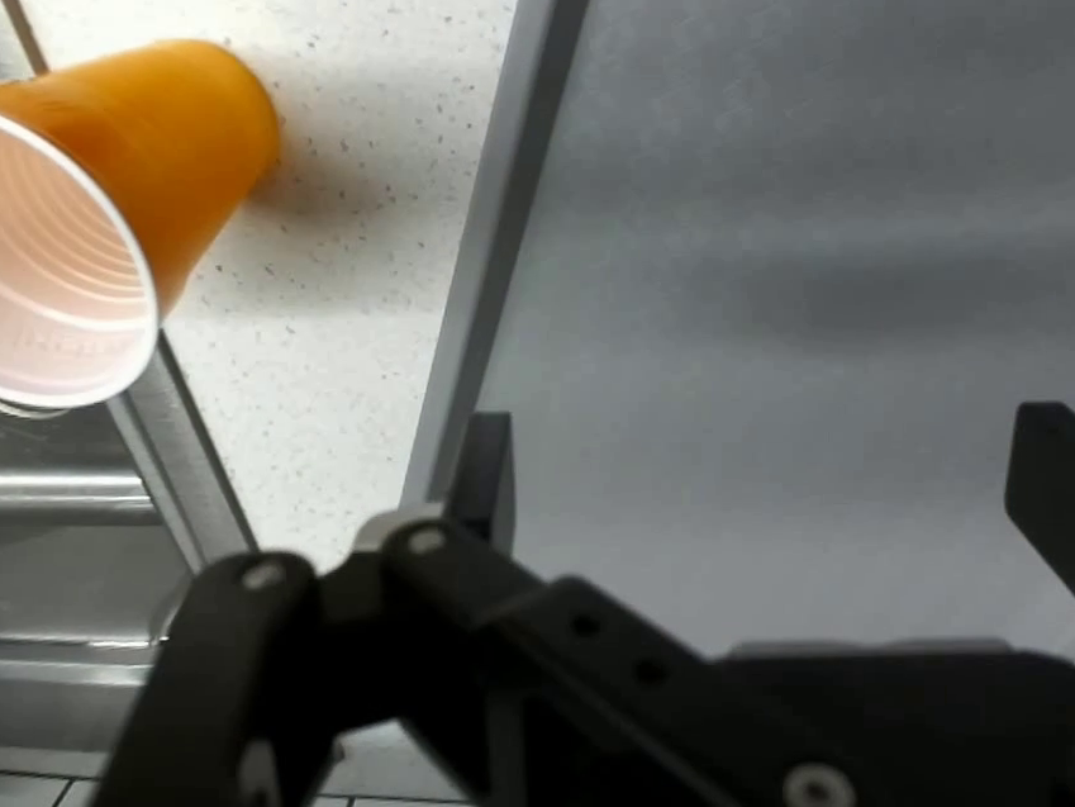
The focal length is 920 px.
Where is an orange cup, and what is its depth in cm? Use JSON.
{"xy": [25, 200], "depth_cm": 29.9}
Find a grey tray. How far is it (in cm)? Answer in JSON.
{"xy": [937, 158], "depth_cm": 31.1}
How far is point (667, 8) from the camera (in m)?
0.297
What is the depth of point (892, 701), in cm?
8.7
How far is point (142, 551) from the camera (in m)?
0.583
